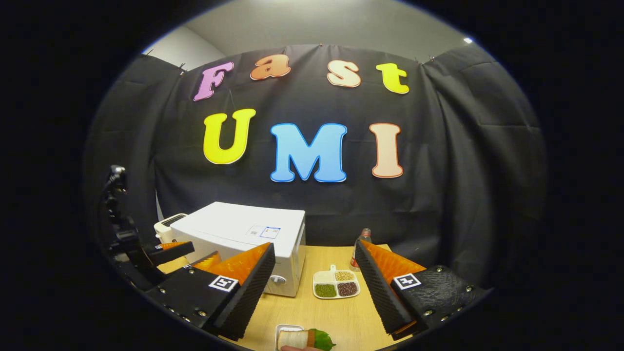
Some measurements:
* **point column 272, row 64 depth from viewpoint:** 0.593 meters.
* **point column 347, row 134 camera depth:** 0.660 meters.
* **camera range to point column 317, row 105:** 0.643 meters.
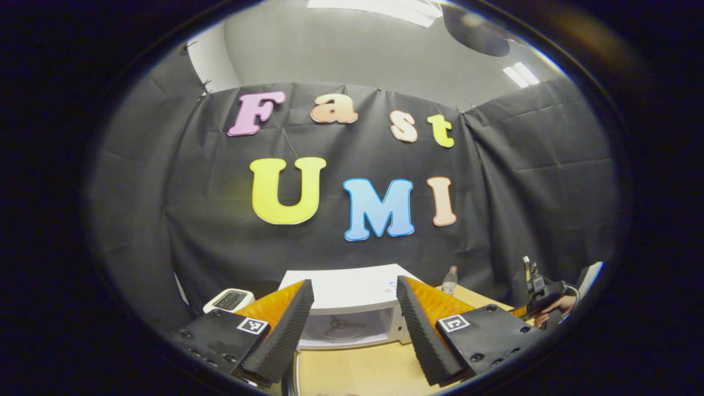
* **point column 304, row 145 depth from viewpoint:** 0.768 meters.
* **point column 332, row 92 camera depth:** 0.828 meters.
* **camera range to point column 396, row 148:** 0.876 meters.
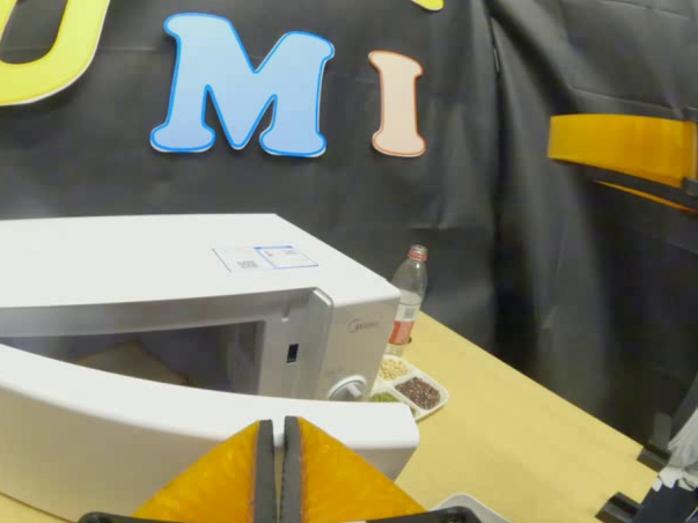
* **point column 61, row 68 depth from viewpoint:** 0.367 meters.
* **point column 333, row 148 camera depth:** 0.750 meters.
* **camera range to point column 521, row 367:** 1.031 meters.
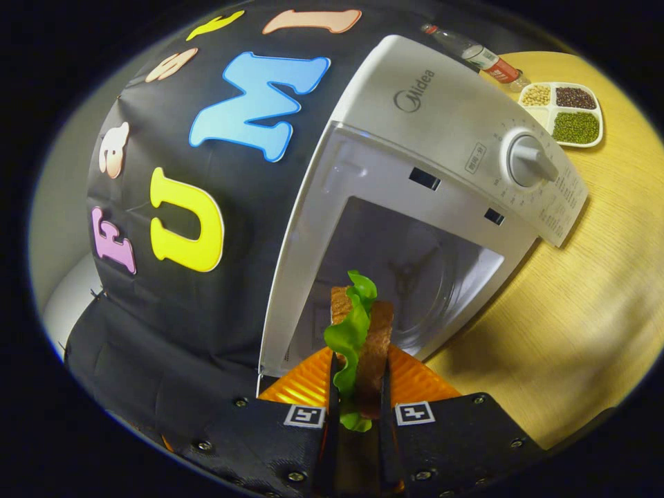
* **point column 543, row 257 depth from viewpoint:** 0.160 meters.
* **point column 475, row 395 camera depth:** 0.053 meters.
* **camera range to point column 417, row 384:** 0.078 meters.
